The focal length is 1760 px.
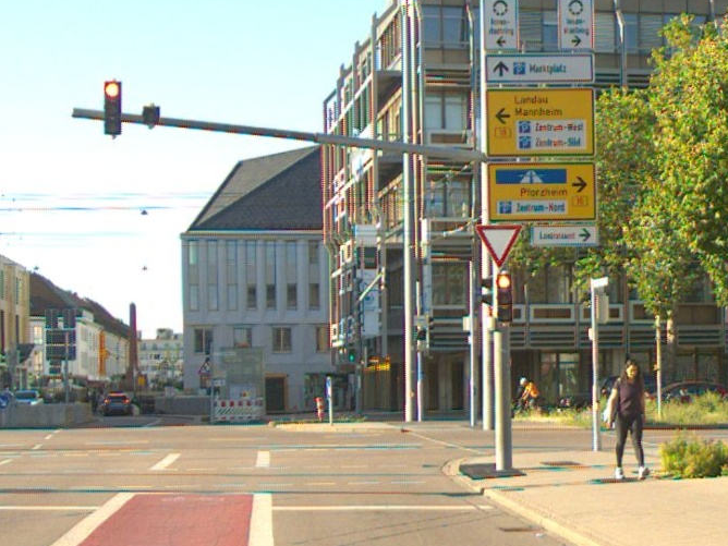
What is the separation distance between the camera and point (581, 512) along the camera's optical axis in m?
19.9

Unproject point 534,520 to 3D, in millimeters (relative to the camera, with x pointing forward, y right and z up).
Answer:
(20218, 1963, -2724)

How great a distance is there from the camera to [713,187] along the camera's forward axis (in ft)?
84.9

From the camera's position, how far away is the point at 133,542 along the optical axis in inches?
695

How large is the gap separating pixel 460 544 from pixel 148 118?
1341cm

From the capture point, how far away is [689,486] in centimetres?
2315

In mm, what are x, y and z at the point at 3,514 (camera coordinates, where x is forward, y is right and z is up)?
(21261, -4228, -2741)

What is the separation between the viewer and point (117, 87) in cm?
2892

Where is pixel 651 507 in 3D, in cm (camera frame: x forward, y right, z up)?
(2015, 333, -259)

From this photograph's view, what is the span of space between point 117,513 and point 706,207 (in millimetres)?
10011

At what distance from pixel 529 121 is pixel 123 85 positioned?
22.5 feet

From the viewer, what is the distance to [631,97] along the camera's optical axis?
3026 inches

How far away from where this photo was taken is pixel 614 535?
17.0 m

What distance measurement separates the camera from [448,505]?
22992mm

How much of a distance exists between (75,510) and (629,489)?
23.4 feet

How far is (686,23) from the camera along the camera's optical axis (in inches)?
3122
